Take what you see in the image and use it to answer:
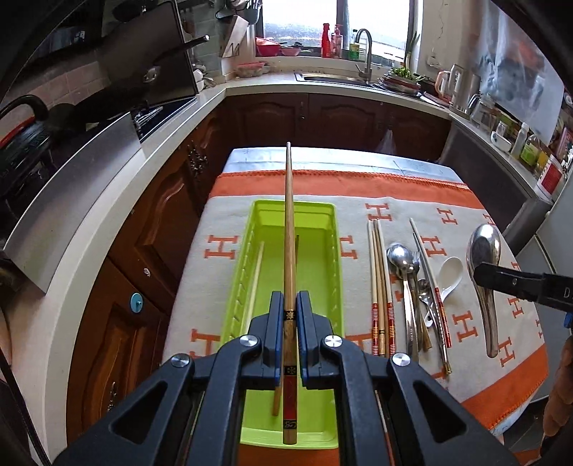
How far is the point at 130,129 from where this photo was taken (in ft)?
1.023

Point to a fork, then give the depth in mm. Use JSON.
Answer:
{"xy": [416, 270], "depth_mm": 269}

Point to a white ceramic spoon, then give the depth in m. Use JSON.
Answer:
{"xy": [451, 272], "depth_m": 0.262}

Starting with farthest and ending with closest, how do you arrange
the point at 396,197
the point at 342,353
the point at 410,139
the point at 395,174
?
the point at 410,139, the point at 395,174, the point at 396,197, the point at 342,353

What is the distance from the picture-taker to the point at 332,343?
3.08 inches

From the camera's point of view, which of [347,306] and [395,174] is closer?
[347,306]

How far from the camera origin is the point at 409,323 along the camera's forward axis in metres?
0.234

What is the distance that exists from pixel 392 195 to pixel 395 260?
0.572 feet

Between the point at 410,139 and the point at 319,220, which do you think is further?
the point at 410,139

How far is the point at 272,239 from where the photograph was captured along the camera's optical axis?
0.321 metres

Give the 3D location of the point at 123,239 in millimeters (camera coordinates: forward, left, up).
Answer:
(293, 268, 7)

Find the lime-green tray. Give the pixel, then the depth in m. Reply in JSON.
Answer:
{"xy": [337, 258], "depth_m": 0.253}

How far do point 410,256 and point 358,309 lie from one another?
12.1 cm

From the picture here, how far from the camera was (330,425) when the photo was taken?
15.8 cm

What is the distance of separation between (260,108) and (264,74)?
0.465m

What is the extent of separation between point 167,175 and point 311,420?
0.515 m

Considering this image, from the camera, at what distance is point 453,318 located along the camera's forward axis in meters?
0.233

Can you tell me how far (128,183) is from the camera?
10.84 inches

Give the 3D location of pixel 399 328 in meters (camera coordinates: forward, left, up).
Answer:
(0.234, -0.143, -0.106)

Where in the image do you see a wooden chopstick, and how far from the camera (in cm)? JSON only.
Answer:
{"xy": [288, 215], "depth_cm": 16.5}

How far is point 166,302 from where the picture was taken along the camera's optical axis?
0.432 m
